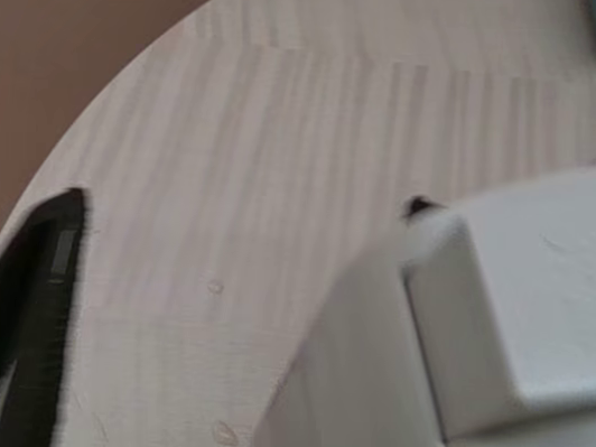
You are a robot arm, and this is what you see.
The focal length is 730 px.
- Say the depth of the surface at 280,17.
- I'd estimate 34.2cm.
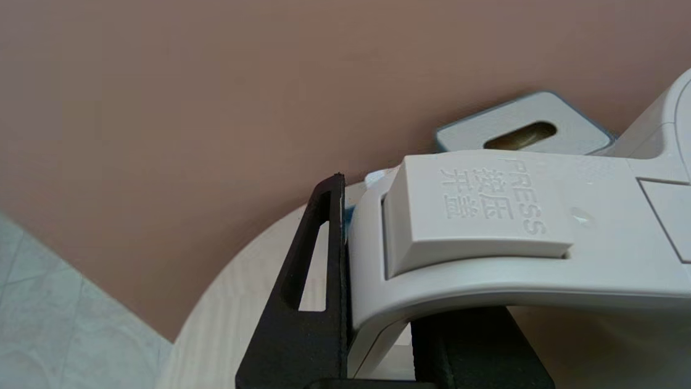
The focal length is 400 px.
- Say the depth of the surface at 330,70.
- I'd estimate 45.3cm.
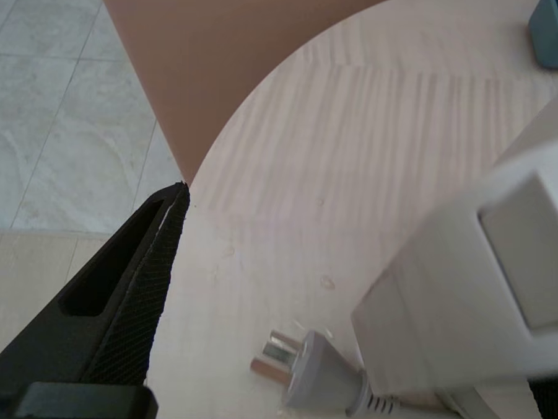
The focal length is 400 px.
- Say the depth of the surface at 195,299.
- I'd estimate 23.4cm.
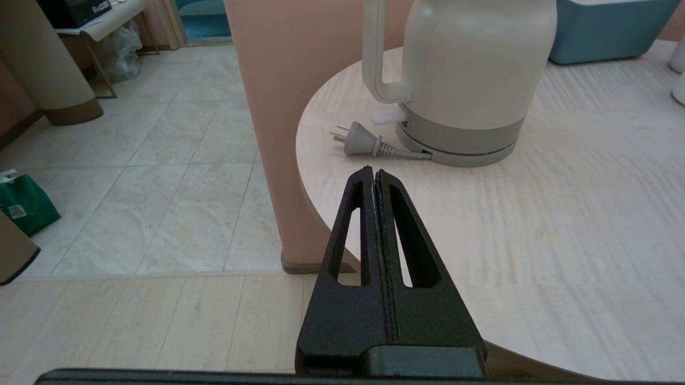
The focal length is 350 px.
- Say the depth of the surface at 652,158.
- I'd estimate 39.4cm.
